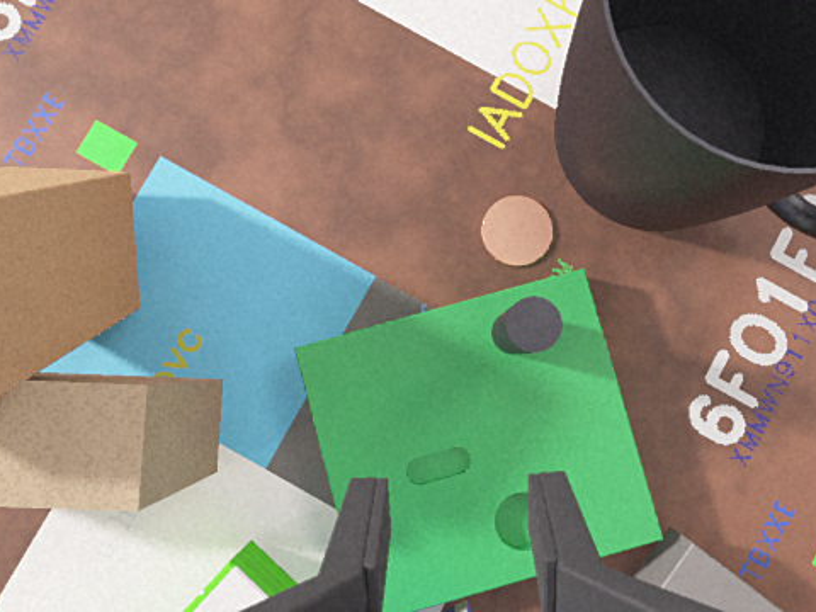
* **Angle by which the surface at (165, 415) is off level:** 90°
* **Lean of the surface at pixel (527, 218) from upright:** 90°
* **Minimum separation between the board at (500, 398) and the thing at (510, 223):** 8 millimetres
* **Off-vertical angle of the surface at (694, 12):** 6°
